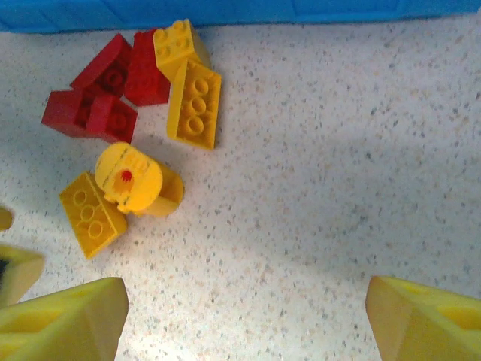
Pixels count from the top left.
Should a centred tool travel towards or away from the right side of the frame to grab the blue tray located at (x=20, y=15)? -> Away from
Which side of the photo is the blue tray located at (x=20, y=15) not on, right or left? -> Right
